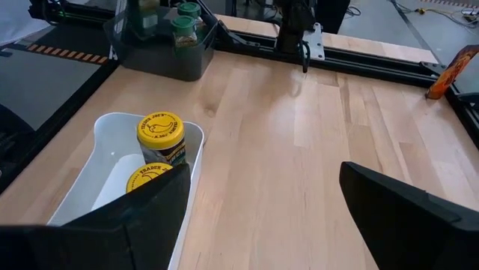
First claim: the small green-capped spice jar at column 183, row 23 is not nearer the camera than the yellow-capped spice jar at column 160, row 127. Second claim: the yellow-capped spice jar at column 160, row 127 is not nearer the camera than the small green-capped spice jar at column 183, row 23. Which is mistaken, the second claim or the first claim?
(A) the second claim (B) the first claim
A
Is the gripper's horizontal pixel coordinate smaller or larger than the small green-capped spice jar at column 183, row 23's, when x is measured from the left edge of the camera image?
(A) smaller (B) larger
B
A gripper heading camera-left to come level with the yellow-capped spice jar at column 160, row 127 halts here. Which error is this, overshot or stopped short?
(A) stopped short (B) overshot
A
